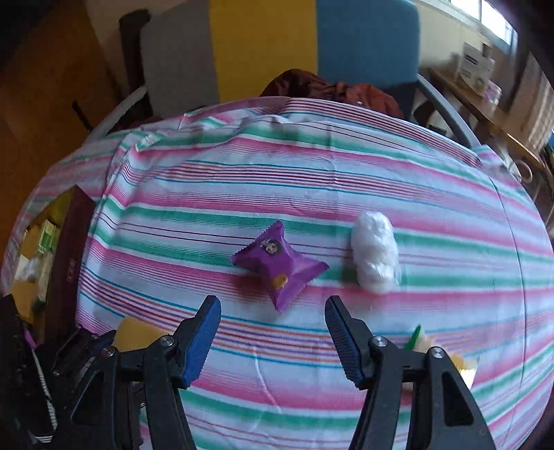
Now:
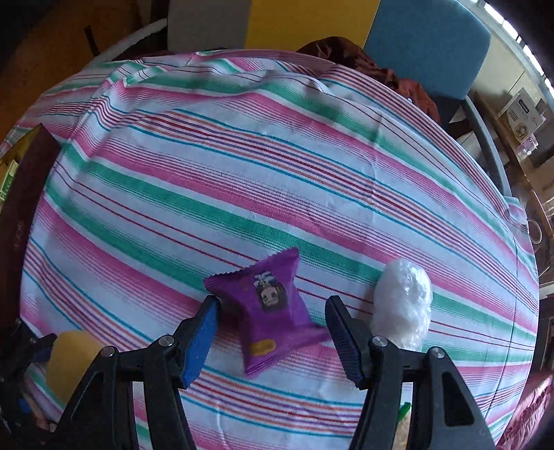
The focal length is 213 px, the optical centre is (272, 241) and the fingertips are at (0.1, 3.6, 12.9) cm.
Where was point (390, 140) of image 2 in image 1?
[342, 140]
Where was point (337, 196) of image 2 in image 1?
[309, 189]
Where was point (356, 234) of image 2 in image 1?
[328, 209]
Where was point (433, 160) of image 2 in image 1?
[384, 142]
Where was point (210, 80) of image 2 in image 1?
[204, 136]
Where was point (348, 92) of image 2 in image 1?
[304, 116]
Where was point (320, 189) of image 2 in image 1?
[296, 188]
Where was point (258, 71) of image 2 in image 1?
[236, 121]
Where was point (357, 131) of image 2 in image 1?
[315, 142]
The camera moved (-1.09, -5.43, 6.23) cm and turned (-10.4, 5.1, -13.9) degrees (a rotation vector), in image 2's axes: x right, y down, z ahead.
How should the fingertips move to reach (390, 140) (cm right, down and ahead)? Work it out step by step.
Same point in image 1: (342, 140)
Lens distortion: too large to triangulate
Depth ≈ 17.4 cm
Right of the camera ≈ 11.9 cm
Down from the camera ≈ -10.2 cm
From the fingertips = (right, down, depth) - fingertips = (11.9, -10.2, 17.4) - (0.1, 3.6, 12.9) = (11.8, -13.8, 4.5) cm
If I closed now, would that point be between the fingertips? no
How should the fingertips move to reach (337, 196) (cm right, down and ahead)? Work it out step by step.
Same point in image 1: (309, 189)
Lens distortion: small
Without the rotation = (309, 189) rotated by (10.4, -5.1, 13.9) degrees = (308, 156)
Shift in y = 156 - 196 = -40 px
Pixels from centre = 156 - 241 = -85 px
Depth = (focal length × move down - pixels from centre × move ahead) / shift = (213 × (-5.43) - (-85) × 6.23) / (-40) = (-1156.59 - (-529.55)) / (-40) = -627.04 / (-40) = 15.7 cm
Right of the camera ≈ 5.0 cm
Down from the camera ≈ -3.5 cm
From the fingertips = (right, down, depth) - fingertips = (5.0, -3.5, 15.7) - (0.1, 3.6, 12.9) = (4.9, -7.1, 2.8) cm
If I closed now, would that point be between the fingertips? no
